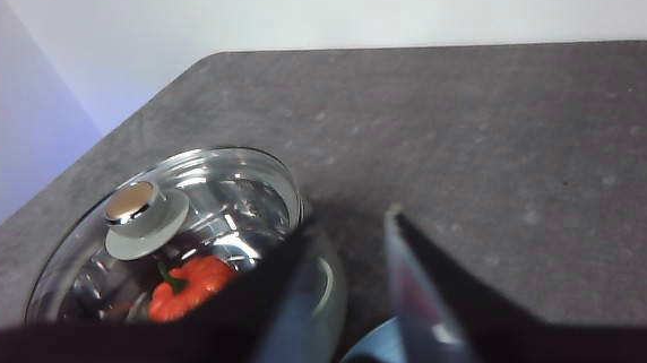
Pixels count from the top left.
Does the right half of the photo contain less or more of the pumpkin @ (188, 284) than the left half? Answer: less
Suppose the picture were reflected as in a mirror. Where would the gripper sit relative to the lid @ (244, 197), right or left? Answer: left
